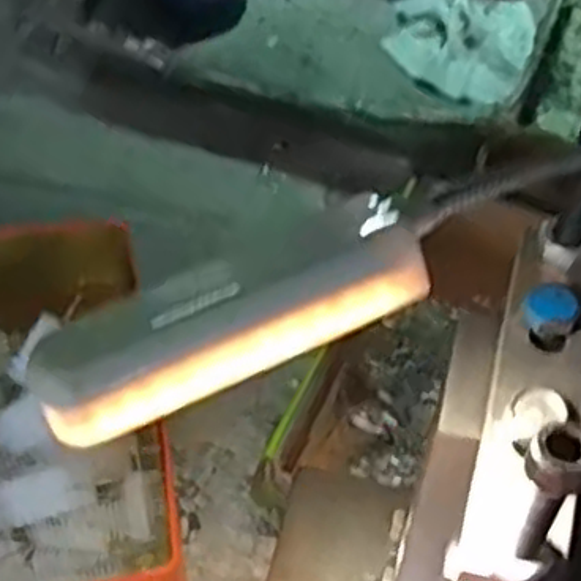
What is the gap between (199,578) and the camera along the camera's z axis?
1.786 feet

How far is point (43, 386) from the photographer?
54.0cm

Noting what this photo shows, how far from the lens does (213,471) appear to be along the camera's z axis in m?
0.59

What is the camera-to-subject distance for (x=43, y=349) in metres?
0.55

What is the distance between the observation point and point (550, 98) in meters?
0.85

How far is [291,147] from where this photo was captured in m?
0.77

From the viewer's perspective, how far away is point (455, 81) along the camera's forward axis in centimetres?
83.9

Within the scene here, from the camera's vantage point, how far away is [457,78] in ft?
2.76

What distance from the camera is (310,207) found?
747 millimetres

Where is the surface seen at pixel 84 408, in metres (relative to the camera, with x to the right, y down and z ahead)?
(-0.040, 0.023, 0.191)

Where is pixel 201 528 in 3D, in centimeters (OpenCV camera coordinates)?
(-5.3, 14.1, 56.8)
